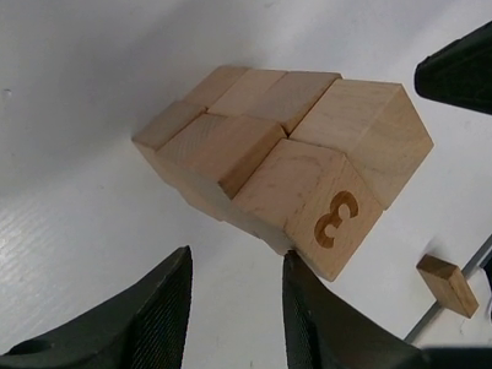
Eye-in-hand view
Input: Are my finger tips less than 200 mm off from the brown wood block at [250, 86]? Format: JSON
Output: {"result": true}
